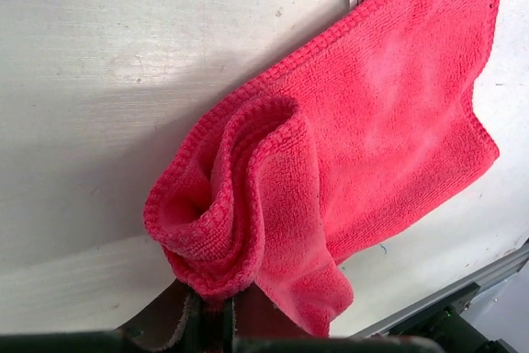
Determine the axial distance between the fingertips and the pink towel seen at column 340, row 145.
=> 4.6 cm
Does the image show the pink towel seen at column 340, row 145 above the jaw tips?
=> yes
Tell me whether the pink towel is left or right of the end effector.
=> right
